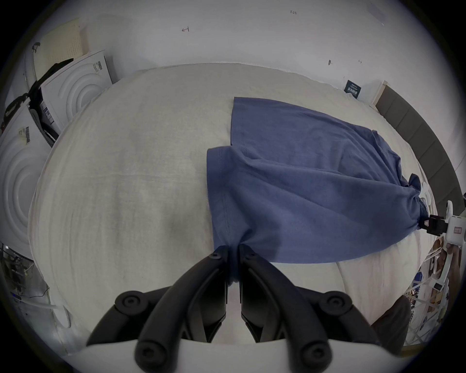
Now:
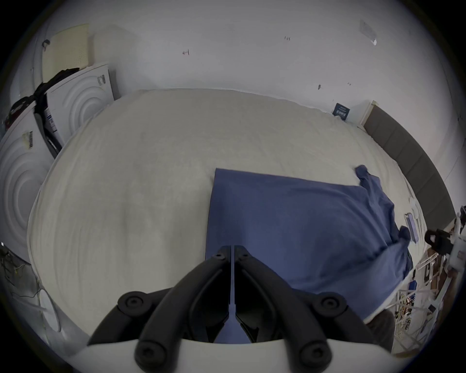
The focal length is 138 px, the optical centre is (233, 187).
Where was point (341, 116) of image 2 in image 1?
[352, 94]
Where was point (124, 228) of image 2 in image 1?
[117, 203]
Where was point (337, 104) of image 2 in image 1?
[348, 81]
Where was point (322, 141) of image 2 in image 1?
[337, 112]
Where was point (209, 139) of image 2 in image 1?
[216, 103]
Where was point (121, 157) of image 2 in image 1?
[118, 129]
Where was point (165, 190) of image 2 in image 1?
[166, 156]
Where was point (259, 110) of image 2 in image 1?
[269, 80]
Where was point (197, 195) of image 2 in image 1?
[204, 159]
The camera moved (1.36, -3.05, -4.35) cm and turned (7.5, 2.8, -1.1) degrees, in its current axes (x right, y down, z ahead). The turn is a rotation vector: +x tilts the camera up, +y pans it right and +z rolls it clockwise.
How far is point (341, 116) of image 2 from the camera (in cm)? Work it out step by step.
Same point in image 1: (352, 94)
Lens distortion: too large to triangulate
Depth by eye ≈ 86.6 cm
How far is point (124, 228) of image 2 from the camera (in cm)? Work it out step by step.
Same point in image 1: (117, 203)
Lens distortion: too large to triangulate
Depth by eye ≈ 17.9 cm
